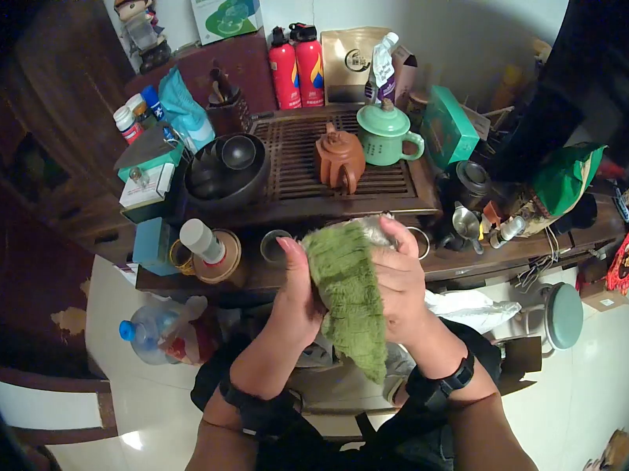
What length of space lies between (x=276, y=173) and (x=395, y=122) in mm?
242

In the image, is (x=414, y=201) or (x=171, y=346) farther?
(x=171, y=346)

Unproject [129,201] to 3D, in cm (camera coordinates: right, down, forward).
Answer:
(-40.8, -7.7, 41.3)

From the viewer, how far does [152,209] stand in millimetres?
450

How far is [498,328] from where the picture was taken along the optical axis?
69.4cm

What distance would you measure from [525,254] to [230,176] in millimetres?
707

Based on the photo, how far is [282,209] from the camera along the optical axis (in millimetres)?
444

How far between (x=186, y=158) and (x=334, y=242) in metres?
0.407

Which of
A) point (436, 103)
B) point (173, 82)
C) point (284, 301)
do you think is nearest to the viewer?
point (284, 301)

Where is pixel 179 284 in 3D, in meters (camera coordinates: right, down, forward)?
(-0.312, 0.110, 0.488)

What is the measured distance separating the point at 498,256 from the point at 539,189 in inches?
7.49

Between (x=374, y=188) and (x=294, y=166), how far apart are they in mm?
164

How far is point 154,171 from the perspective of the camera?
0.416 m

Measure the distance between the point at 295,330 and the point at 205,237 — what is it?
207 mm

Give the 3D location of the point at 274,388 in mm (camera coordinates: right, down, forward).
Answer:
(-49, 179, 242)

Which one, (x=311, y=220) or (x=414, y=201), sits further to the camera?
(x=311, y=220)

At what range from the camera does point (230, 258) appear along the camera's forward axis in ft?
1.286

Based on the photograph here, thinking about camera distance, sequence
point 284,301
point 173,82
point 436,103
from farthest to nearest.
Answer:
point 436,103 → point 173,82 → point 284,301

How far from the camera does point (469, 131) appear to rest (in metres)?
0.359

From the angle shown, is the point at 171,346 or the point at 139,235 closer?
the point at 139,235

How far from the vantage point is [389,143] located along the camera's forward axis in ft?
1.325

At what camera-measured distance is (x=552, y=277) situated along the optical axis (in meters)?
0.631

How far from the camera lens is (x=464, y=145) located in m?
0.368
